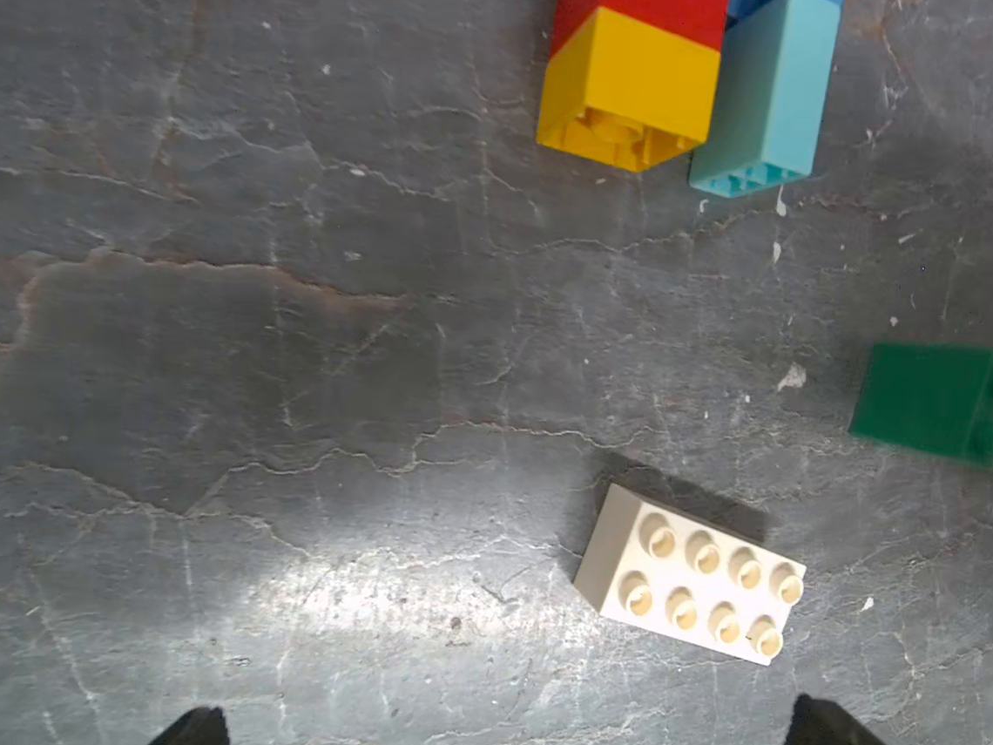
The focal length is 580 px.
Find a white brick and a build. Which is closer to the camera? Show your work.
White brick: pixel (692, 576), depth ≈ 16.6 cm
Build: pixel (689, 50), depth ≈ 13.2 cm
Depths: 13.2 < 16.6
Answer: build
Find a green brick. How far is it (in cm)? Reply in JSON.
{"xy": [938, 403], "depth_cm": 17.6}
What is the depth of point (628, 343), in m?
0.172
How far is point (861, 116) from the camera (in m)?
0.186
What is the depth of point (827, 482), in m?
0.202
